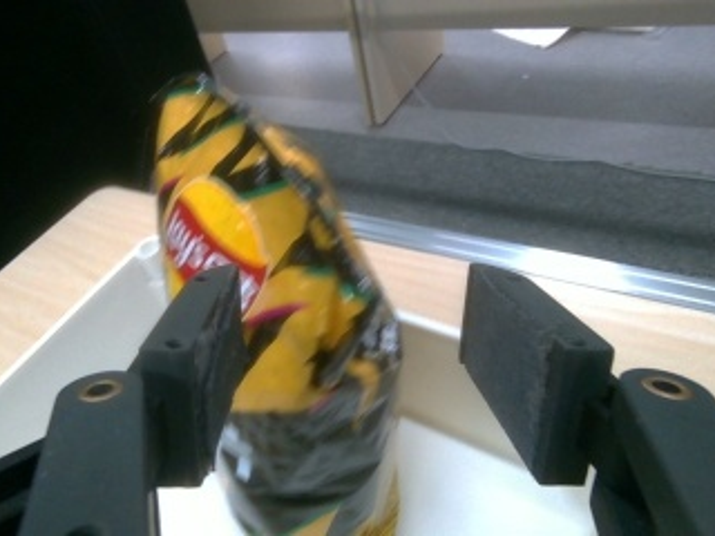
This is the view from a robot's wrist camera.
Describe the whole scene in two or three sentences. A yellow and black Lay's bag stands upright in a white bin, between the two dark jaws of a gripper. The bin rests on a light wood-look surface. Behind it are a metal strip, a grey fabric-like surface and a beige panel structure, with a very dark area at the upper left.
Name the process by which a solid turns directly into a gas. It is called sublimation.
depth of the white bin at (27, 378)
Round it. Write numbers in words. twenty-six centimetres
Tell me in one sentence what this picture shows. The picture shows a gripper with its dark jaws open around a shiny Lay's bag in a white bin.
